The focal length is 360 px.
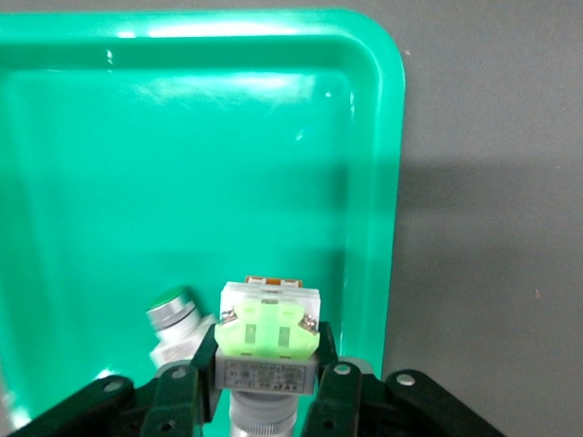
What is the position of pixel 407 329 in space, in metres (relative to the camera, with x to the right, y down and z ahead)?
(0.081, 0.079, 0.251)

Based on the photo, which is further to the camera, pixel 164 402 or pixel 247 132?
pixel 247 132

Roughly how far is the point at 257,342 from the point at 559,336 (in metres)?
0.231

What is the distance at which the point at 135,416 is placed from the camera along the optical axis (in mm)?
105

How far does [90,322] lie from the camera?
27.0 centimetres

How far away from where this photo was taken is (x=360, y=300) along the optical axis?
0.723ft

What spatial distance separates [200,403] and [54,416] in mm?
39

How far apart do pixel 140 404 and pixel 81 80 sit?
200mm

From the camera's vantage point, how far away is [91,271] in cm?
25.8

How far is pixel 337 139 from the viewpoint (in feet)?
0.715

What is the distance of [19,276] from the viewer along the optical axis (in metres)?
0.246

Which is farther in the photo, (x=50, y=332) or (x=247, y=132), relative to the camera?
(x=50, y=332)

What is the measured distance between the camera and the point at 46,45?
20.2 cm

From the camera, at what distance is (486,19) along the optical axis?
19.6cm

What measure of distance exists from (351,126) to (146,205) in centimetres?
14.3

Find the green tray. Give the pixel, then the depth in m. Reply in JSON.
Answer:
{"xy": [115, 163], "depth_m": 0.234}

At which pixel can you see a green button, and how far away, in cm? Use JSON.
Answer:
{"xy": [269, 339], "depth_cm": 12.7}

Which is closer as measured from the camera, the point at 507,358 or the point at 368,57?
the point at 368,57

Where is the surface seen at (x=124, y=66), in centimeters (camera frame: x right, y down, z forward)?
(-10.0, -9.1, 21.5)
